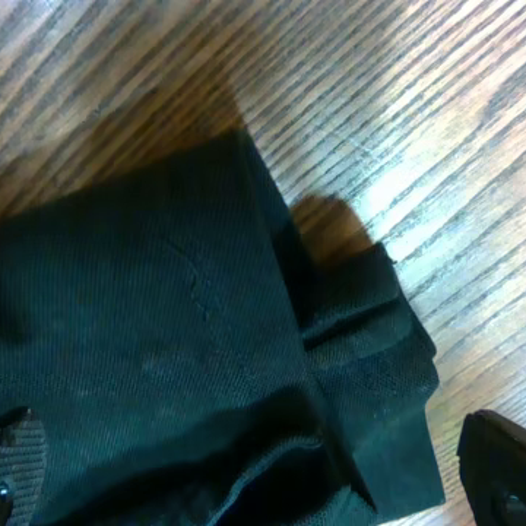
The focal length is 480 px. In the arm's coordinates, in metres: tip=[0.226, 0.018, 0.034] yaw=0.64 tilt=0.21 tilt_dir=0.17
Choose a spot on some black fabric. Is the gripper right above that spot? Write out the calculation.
Black fabric: pixel (133, 313)
Where the gripper would land: (233, 358)
Offset right in the image ~ -0.022 m
Offset up in the image ~ 0.014 m
Image right, in the arm's axes = (cos(yaw), sin(yaw)) = (cos(0.64), sin(0.64)) = (0.802, 0.597)
Image up, in the arm's axes = (-sin(yaw), cos(yaw)) = (-0.597, 0.802)
Move = offset right * image right + offset up * image up = -0.022 * (0.802, 0.597) + 0.014 * (-0.597, 0.802) = (-0.026, -0.002) m
Target = tip + move = (0.226, 0.018) + (-0.026, -0.002) = (0.200, 0.016) m
Distance to move = sqrt((-0.026)**2 + (-0.002)**2) = 0.026 m
Lined up (within 0.02 m)? 0.026 >= 0.02, so no
